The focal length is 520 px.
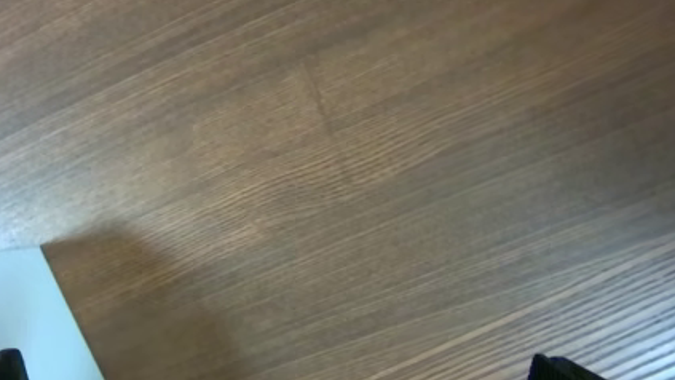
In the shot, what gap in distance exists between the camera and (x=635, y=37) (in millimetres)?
378

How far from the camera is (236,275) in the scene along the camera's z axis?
0.37 metres

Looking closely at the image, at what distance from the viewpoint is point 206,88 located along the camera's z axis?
1.232 feet

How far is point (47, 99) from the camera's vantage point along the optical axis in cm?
37.5

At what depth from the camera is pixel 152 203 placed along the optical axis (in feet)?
1.22

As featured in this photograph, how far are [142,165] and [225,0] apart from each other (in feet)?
0.45

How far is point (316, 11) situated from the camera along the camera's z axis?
37.8 cm

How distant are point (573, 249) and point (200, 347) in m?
0.27

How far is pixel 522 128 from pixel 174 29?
0.26m

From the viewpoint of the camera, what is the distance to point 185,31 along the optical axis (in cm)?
37.8

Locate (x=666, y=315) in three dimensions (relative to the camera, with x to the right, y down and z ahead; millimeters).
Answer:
(220, 84, 368)

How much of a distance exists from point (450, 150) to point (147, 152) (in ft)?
0.72

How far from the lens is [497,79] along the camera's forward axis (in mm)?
376

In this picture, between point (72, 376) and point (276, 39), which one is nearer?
point (72, 376)

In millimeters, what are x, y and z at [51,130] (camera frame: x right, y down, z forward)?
(-217, -46, 374)

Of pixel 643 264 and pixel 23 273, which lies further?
pixel 643 264

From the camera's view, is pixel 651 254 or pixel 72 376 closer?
pixel 72 376

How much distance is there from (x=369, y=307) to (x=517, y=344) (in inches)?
4.08

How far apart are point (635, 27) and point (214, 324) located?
0.36m

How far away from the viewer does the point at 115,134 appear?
14.72 inches

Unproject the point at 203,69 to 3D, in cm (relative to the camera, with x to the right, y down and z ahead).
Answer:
(-10.0, -8.9, 37.6)
